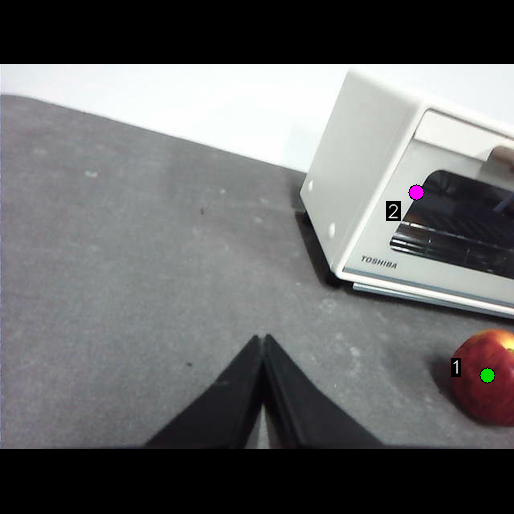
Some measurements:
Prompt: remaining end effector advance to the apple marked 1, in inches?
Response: Approximately 5.1in.

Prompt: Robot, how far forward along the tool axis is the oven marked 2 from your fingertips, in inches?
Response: Approximately 8.9in.

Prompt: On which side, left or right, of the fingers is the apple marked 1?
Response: Right.

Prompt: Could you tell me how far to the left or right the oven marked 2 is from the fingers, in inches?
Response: 5.5in right.

